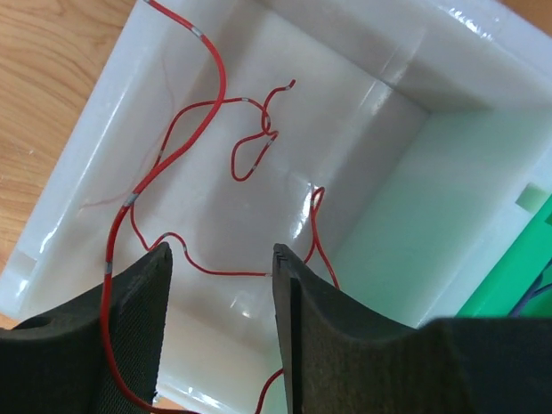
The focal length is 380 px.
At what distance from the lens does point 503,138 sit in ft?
0.406

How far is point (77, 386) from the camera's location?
0.060 meters

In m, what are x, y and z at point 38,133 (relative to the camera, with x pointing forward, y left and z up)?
(0.168, 0.111, 0.035)

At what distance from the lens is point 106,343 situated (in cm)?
7.3

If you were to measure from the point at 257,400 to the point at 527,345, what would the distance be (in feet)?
0.514

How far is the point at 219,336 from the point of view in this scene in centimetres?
19.4

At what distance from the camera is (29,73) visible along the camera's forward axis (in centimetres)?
16.2

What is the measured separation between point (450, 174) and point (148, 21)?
0.362 feet

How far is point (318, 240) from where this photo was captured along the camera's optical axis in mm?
190

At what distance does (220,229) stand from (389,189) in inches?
3.16

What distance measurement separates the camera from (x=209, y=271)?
0.189 meters

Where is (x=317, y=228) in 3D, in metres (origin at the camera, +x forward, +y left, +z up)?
(0.188, -0.019, -0.010)

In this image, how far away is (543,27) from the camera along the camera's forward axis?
17.5 centimetres

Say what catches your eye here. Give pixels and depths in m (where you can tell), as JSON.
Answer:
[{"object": "white bin", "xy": [400, 80], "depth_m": 0.160}, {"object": "single red wire", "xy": [168, 160]}]

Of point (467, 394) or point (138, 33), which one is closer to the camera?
point (467, 394)

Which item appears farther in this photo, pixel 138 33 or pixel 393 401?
pixel 138 33

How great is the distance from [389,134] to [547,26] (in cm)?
7.9

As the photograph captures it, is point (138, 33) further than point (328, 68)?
No
